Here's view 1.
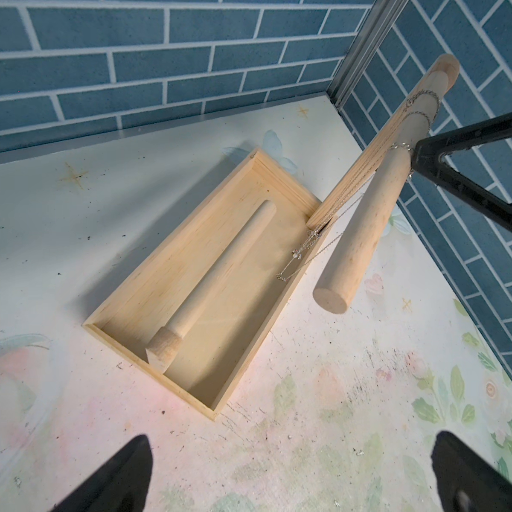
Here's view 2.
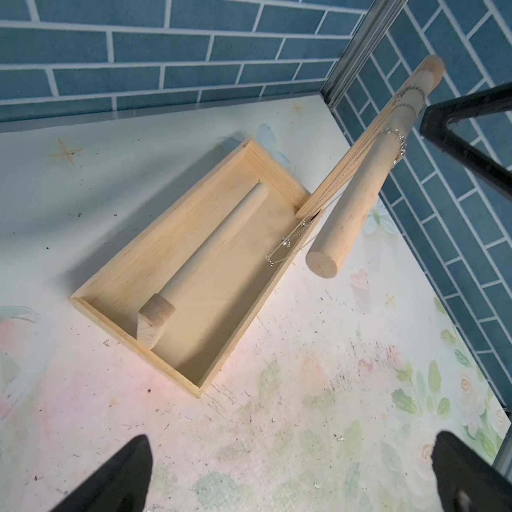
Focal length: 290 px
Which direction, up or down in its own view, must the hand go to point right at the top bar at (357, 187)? up
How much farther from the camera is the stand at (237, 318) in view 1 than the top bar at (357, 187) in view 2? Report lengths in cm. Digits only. 18.9
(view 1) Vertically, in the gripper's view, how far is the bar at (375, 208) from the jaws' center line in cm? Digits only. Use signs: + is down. -4.9
